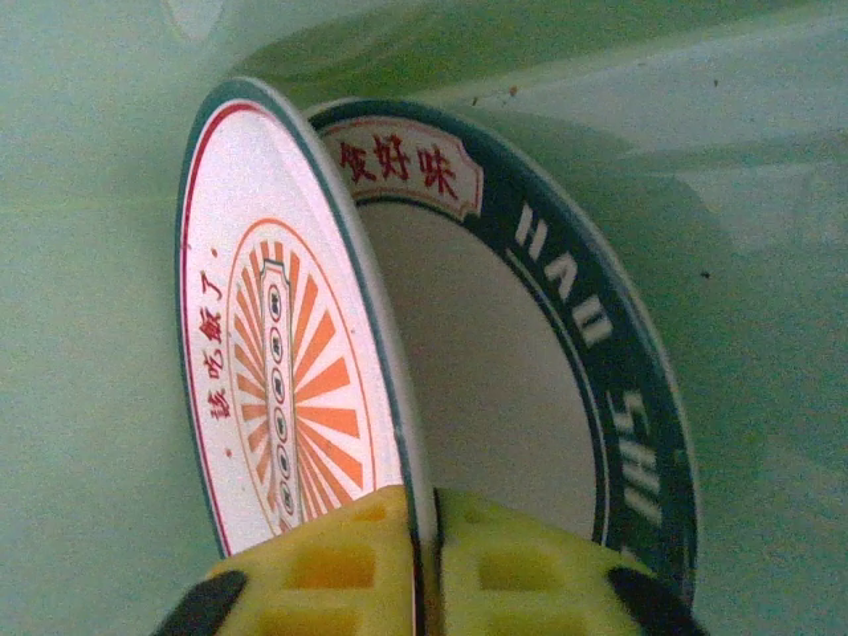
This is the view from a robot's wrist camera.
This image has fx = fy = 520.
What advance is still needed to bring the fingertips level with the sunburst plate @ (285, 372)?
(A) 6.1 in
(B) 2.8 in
B
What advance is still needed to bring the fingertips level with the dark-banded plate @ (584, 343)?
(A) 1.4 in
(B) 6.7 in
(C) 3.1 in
A
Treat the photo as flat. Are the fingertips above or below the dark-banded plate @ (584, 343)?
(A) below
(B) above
A
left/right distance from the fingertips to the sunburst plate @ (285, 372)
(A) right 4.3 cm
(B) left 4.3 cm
B
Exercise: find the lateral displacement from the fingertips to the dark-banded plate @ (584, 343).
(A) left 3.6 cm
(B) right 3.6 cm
B
